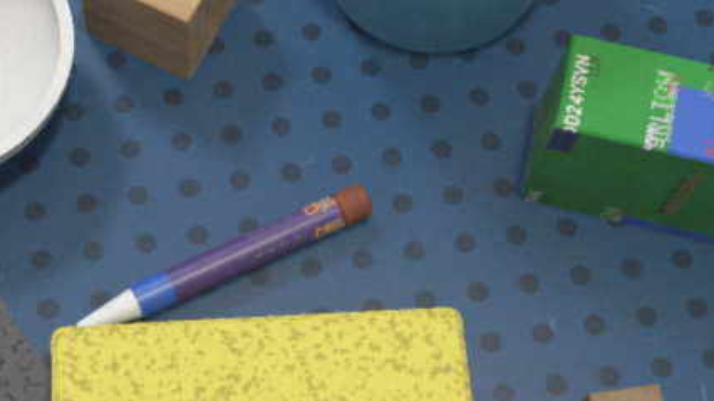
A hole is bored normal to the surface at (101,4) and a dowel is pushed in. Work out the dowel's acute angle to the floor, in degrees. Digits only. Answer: 0
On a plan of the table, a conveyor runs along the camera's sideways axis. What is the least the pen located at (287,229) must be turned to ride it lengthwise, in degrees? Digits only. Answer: 28
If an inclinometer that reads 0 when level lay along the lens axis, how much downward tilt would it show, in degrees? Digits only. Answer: 66
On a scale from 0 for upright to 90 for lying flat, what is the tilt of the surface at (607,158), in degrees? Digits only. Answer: 0
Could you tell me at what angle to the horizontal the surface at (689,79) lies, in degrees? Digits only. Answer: 0
